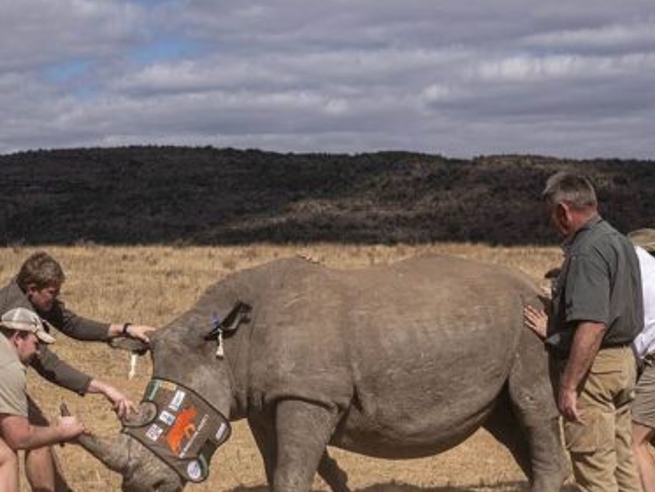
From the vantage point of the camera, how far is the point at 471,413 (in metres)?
9.47

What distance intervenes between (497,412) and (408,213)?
60.8m

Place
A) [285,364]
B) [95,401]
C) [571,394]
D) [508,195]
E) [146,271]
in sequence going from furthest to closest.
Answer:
[508,195] > [146,271] > [95,401] > [285,364] > [571,394]

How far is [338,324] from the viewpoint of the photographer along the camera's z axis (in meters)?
9.19

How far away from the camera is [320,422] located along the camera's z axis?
29.7 feet

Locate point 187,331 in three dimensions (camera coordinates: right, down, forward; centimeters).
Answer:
(-98, 60, 923)

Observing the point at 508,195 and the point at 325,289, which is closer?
the point at 325,289

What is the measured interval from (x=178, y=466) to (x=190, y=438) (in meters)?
0.21

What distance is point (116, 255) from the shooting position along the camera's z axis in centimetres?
3633

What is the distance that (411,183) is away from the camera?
259ft

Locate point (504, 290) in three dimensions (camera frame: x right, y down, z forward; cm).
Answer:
(133, 34, 975)

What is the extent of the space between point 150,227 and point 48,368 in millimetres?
63297

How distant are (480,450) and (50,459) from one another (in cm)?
545

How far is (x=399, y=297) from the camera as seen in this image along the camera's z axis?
9478 mm

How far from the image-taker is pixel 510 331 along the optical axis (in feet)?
31.3

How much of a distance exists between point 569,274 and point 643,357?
1.31 meters

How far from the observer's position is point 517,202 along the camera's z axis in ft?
231

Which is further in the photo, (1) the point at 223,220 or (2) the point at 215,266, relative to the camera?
(1) the point at 223,220

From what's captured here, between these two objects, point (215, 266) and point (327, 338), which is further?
point (215, 266)

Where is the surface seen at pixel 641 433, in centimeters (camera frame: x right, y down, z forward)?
(205, 122, 837)

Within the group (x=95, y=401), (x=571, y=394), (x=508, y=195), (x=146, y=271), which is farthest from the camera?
(x=508, y=195)

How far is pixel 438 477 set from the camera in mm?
11998

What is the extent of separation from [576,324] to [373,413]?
88.1 inches
